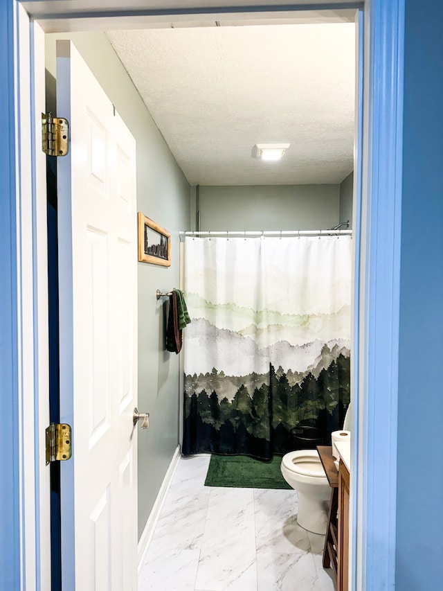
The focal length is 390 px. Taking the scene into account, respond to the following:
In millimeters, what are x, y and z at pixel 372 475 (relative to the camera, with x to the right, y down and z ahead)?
(280, 333, 727)

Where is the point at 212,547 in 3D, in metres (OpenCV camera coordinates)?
(-0.05, 1.41, 2.20)

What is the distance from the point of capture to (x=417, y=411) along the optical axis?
72 cm

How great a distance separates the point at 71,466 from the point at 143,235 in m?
1.32

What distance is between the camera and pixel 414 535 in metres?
0.73

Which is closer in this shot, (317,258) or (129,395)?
(129,395)

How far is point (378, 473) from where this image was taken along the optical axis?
724 millimetres

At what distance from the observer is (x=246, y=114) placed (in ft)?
7.56

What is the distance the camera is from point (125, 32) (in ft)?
5.10

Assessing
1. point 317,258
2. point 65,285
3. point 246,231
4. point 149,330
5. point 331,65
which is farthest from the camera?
point 246,231

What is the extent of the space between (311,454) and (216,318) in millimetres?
1293

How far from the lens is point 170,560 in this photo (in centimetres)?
208

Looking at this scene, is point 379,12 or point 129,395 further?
point 129,395

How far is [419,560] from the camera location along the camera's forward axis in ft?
2.41

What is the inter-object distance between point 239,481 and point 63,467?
7.58ft

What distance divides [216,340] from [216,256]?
2.35ft

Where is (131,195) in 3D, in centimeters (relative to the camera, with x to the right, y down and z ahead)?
(-34, -38, 149)

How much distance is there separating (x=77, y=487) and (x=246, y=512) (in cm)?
190

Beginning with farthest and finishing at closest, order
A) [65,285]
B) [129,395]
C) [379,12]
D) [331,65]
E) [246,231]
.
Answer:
[246,231] → [331,65] → [129,395] → [65,285] → [379,12]

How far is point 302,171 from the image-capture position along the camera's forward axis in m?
3.50

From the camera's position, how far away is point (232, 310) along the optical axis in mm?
3338

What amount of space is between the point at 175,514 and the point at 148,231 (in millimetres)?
1796

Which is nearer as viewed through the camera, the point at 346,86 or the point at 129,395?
the point at 129,395
